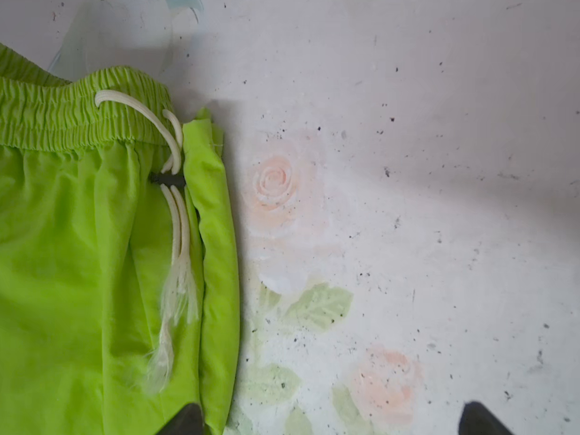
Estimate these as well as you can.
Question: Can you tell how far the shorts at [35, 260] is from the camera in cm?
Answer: approximately 24.8 cm

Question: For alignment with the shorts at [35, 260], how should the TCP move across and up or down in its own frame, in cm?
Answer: left 23.2 cm / down 3.8 cm

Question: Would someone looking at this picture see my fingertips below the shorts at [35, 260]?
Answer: yes

